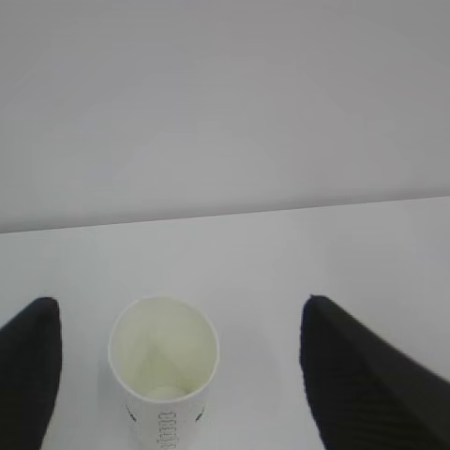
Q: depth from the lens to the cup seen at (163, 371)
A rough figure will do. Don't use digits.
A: Seventeen inches
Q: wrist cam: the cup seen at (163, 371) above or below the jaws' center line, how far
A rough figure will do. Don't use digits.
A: Down nine inches
